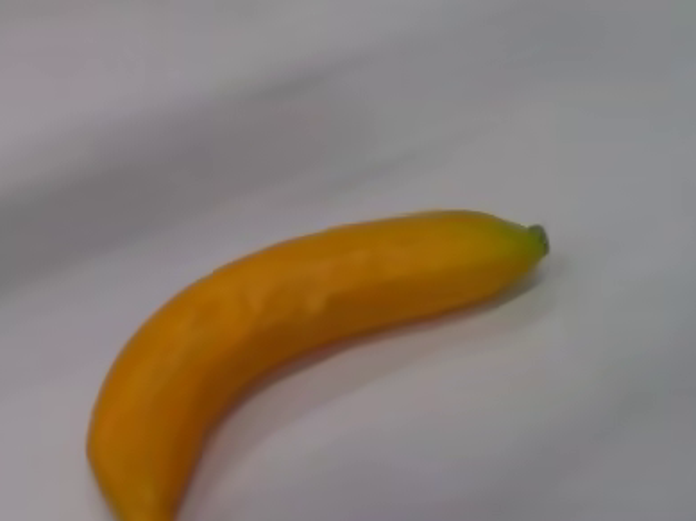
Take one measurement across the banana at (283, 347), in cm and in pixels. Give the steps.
True span ~ 15.7 cm
Edge pixels: (109, 507), (433, 211)
Span in pixels = sqrt((433 - 109)**2 + (507 - 211)**2) = 439 px
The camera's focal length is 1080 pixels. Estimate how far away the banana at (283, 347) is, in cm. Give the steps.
Distance = focal length * true span / span in pixels = 1080 * 15.7 / 439 = 38.6 cm
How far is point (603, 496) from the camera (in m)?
0.362
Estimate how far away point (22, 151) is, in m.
0.475
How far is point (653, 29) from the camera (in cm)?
55.1
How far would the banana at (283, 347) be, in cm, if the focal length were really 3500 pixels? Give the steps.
Distance = focal length * true span / span in pixels = 3500 * 15.7 / 439 = 125.2 cm
